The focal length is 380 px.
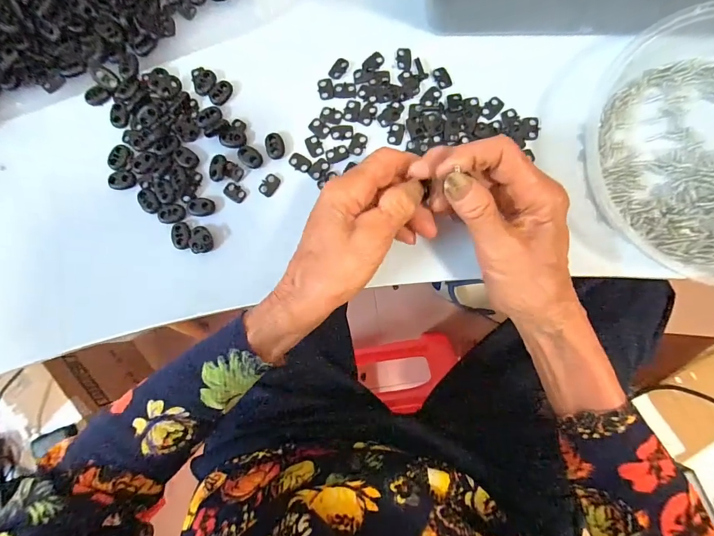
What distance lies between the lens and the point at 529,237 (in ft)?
0.73

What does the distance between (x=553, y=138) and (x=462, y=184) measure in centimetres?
12.5

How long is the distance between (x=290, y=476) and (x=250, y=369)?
150 millimetres

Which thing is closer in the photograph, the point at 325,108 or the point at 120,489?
the point at 120,489

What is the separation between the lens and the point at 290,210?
12.20 inches

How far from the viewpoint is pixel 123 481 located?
9.73 inches

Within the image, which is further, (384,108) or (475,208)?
(384,108)

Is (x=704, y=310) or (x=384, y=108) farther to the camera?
(x=704, y=310)

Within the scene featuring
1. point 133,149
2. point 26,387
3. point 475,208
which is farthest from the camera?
point 26,387

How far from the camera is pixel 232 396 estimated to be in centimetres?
25.9

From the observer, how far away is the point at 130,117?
31.5 centimetres

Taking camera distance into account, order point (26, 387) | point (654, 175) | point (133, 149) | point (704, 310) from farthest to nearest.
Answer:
point (704, 310), point (26, 387), point (133, 149), point (654, 175)

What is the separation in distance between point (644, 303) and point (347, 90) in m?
0.39

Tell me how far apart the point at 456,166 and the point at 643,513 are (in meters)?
0.25

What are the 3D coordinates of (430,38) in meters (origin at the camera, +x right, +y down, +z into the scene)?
(0.061, -0.189, 0.310)

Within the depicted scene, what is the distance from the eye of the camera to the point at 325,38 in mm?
319

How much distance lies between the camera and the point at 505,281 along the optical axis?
0.761 ft

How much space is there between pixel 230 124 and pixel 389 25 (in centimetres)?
15.6

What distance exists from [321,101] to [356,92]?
0.096 ft

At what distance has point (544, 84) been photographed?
0.980 ft

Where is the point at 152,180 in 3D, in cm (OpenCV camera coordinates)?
(-16.7, -7.2, 30.9)

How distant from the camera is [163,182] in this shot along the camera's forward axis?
0.31 metres

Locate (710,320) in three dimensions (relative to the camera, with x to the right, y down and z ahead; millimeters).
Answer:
(1648, 246, 1756)
